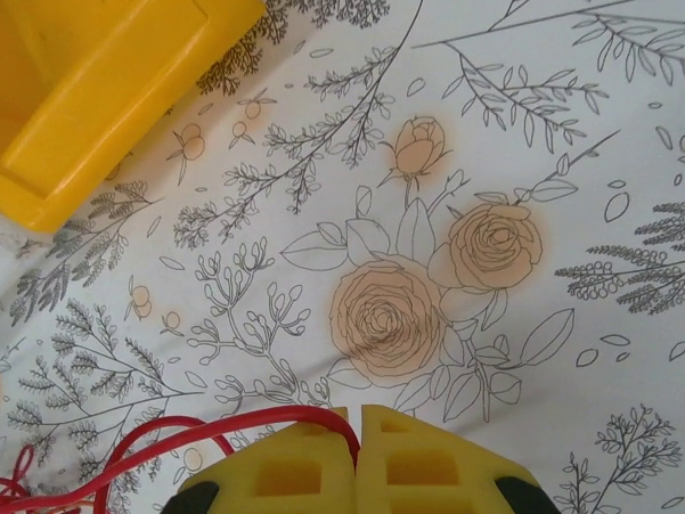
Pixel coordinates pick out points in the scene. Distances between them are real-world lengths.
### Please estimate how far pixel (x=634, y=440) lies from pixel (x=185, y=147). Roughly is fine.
Roughly 18cm in a straight line.

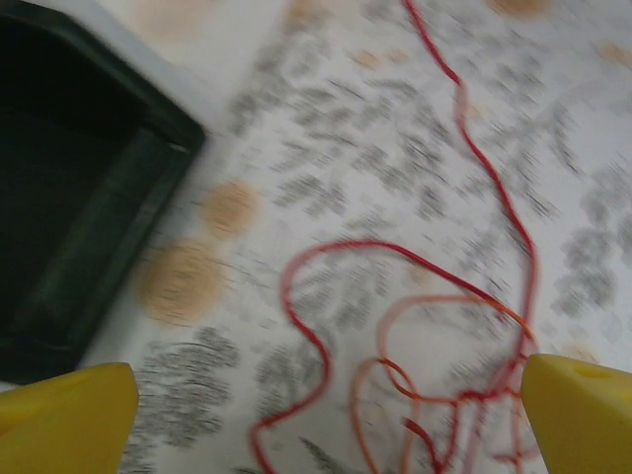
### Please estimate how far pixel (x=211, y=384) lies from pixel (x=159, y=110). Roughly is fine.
Roughly 12cm in a straight line.

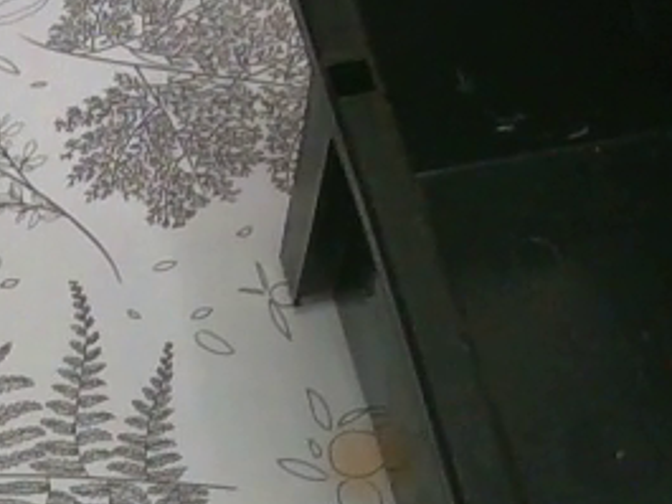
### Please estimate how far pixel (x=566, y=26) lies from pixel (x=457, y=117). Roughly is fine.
Roughly 3cm in a straight line.

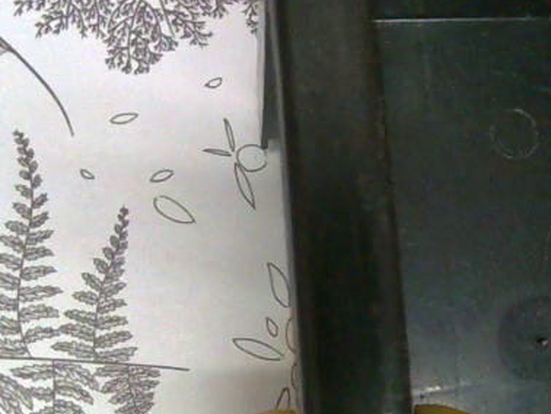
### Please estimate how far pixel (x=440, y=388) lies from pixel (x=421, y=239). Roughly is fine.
Roughly 3cm in a straight line.

